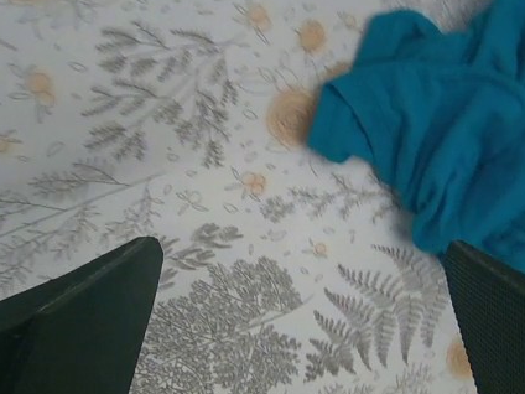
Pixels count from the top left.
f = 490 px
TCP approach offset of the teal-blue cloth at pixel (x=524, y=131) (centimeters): 15.0
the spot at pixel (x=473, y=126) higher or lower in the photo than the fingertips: higher
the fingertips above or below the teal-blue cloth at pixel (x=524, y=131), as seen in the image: below
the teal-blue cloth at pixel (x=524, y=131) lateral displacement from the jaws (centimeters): right by 14.5
